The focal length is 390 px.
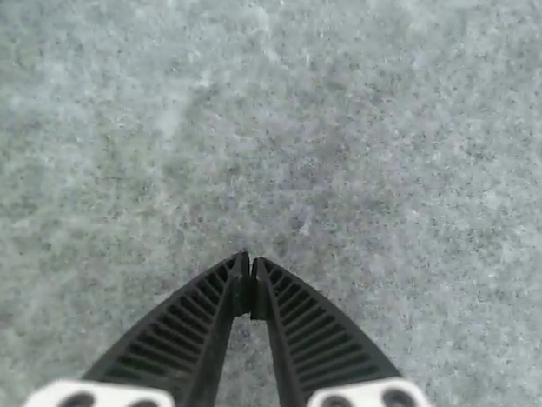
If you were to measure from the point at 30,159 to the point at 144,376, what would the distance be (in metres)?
0.096

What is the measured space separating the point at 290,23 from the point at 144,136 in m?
0.078

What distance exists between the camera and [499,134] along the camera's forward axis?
7.03 inches

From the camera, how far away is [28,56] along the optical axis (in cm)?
14.3

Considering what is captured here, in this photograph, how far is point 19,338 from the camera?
12.6 cm

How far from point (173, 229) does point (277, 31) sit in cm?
9.2

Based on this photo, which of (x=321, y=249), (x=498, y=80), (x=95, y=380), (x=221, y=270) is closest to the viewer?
(x=95, y=380)

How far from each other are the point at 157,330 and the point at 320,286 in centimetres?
7.2

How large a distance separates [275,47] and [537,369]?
17.0 cm

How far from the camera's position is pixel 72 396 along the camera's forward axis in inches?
2.75

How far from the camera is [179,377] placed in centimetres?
8.0

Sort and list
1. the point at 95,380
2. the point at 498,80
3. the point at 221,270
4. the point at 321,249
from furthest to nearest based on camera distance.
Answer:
the point at 498,80, the point at 321,249, the point at 221,270, the point at 95,380

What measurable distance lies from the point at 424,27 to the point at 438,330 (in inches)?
5.20

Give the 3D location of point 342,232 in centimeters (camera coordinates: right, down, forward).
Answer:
(2.8, 1.1, 15.5)

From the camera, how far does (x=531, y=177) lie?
0.178 meters

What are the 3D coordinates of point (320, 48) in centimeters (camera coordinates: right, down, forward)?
(2.1, -6.6, 16.8)

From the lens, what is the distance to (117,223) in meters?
0.139

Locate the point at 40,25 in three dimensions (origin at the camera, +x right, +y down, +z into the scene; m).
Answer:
(-0.086, -0.066, 0.146)

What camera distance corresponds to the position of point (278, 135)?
157 millimetres

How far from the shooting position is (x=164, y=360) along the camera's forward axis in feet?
0.280

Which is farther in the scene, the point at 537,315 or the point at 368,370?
the point at 537,315

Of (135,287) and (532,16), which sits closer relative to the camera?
(135,287)

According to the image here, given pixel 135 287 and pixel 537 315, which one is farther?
pixel 537 315
